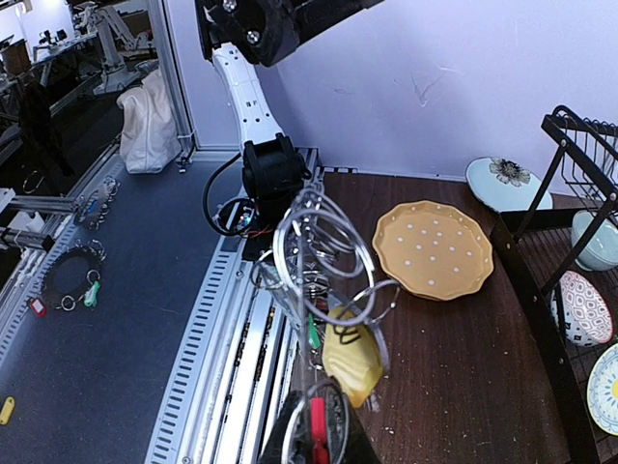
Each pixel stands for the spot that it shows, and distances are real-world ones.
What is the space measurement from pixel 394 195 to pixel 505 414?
1.362 ft

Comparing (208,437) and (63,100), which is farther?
(63,100)

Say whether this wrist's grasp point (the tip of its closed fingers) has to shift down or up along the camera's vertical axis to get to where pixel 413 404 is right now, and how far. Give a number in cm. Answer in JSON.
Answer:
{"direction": "down", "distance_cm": 15.4}

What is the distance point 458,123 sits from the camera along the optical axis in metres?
0.601

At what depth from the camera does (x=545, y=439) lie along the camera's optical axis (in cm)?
28.1

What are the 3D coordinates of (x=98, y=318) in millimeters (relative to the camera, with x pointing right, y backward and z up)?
(-331, -419, -138)

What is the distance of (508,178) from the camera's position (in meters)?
0.614

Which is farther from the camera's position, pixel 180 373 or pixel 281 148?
pixel 281 148

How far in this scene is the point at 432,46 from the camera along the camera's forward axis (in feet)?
1.661

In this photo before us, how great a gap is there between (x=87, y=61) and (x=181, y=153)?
153.56 inches

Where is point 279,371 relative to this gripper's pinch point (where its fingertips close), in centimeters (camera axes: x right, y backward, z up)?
(-4.3, -28.6, -12.1)

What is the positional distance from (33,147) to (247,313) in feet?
6.936

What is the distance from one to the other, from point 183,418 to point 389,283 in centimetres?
32.5

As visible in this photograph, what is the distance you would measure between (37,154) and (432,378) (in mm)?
2376

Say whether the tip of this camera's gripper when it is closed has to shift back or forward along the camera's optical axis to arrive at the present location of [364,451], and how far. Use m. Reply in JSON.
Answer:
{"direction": "back", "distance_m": 0.032}

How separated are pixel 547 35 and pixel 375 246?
526 millimetres

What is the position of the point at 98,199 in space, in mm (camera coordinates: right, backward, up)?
(-468, -610, 65)

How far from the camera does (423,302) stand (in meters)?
0.438

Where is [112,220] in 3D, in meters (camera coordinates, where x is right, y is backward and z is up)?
(-0.396, -0.565, 0.016)

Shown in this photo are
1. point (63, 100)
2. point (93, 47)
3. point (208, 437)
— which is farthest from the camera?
point (93, 47)

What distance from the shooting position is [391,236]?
51.2 centimetres

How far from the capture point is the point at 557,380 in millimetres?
307

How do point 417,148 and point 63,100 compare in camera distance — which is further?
point 63,100

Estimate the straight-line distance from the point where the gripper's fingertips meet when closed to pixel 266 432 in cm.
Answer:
30.0

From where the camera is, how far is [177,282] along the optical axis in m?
0.470

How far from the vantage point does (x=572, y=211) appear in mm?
463

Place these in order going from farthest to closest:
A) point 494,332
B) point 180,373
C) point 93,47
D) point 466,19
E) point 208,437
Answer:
point 93,47 → point 466,19 → point 494,332 → point 180,373 → point 208,437
